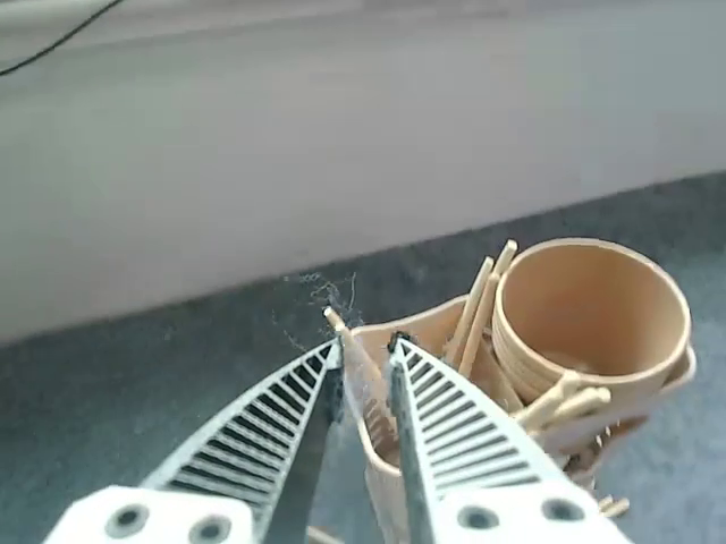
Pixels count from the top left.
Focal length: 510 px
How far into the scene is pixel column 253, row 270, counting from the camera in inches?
The z-distance from the camera to pixel column 253, row 270 is 19.2 inches.
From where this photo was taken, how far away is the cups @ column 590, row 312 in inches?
Relative to the camera, the cups @ column 590, row 312 sits at a depth of 9.9 inches.
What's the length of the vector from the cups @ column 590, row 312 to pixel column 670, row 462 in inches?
A string stretched from the cups @ column 590, row 312 to pixel column 670, row 462 would measure 6.6 inches.
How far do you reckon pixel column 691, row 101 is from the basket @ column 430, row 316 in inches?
Taking depth into account, pixel column 691, row 101 and the basket @ column 430, row 316 are 15.0 inches apart.
